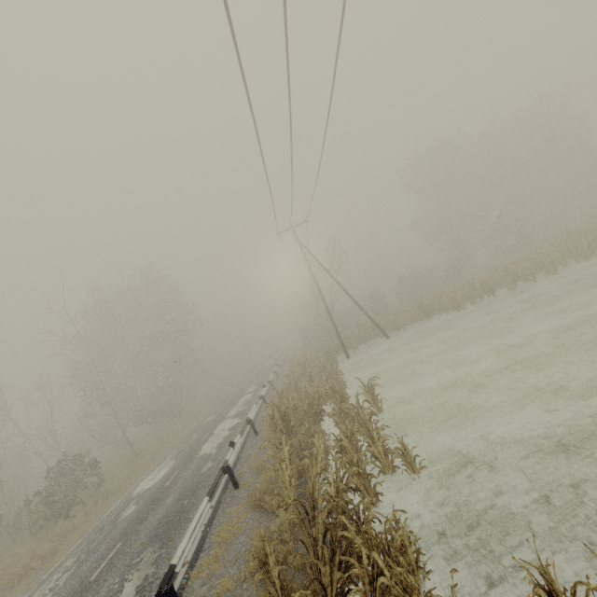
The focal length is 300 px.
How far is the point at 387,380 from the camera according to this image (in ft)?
53.5

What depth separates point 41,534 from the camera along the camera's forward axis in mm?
16328

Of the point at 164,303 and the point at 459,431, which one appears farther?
the point at 164,303

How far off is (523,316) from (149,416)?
34604mm

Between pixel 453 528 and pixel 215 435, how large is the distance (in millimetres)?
16105

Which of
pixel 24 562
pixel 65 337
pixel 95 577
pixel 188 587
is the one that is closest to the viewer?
pixel 188 587

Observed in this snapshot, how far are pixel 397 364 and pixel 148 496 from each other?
14571 millimetres

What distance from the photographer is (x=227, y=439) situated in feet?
55.8

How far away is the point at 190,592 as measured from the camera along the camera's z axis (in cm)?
688

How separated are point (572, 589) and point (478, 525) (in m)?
3.21

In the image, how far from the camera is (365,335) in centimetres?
2748

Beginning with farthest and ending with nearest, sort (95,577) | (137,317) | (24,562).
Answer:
1. (137,317)
2. (24,562)
3. (95,577)

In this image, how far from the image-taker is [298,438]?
1128 cm

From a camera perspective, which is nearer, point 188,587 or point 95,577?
point 188,587

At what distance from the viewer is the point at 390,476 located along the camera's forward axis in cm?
811

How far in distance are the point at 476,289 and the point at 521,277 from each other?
2.90m

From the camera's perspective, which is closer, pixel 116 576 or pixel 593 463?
pixel 593 463

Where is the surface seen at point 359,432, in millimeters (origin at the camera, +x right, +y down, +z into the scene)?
(1895, 4152, 9258)
